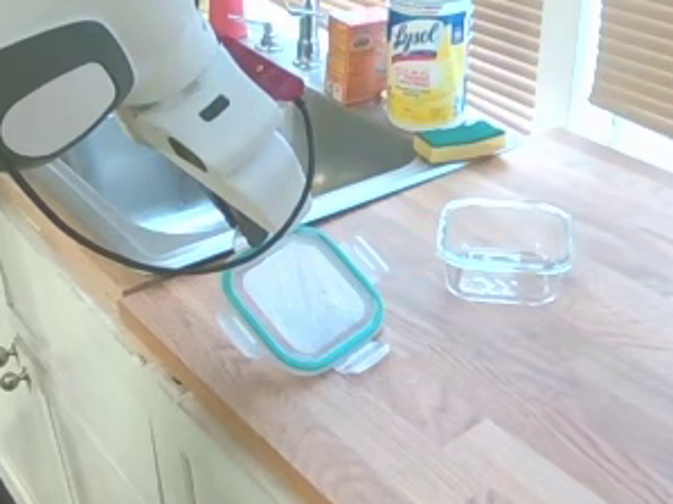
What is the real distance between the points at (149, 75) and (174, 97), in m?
0.025
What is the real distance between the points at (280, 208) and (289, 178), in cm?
2.2
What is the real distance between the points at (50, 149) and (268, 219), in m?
0.159
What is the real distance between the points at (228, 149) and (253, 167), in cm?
2.7
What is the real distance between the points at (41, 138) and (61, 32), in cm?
6.1
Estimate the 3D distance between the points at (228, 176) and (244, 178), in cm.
1.0
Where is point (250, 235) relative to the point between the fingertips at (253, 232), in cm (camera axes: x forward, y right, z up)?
-1.8, 0.1, -0.2
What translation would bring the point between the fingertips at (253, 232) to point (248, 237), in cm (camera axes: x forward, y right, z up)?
-1.8, -0.1, -0.4
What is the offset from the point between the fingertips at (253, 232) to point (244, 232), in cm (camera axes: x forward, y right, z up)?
-2.9, -0.3, 0.0
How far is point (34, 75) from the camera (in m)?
0.484
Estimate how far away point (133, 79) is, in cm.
53.4
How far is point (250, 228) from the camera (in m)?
0.755
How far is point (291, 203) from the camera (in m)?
0.630
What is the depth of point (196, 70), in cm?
57.9
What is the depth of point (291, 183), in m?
0.621
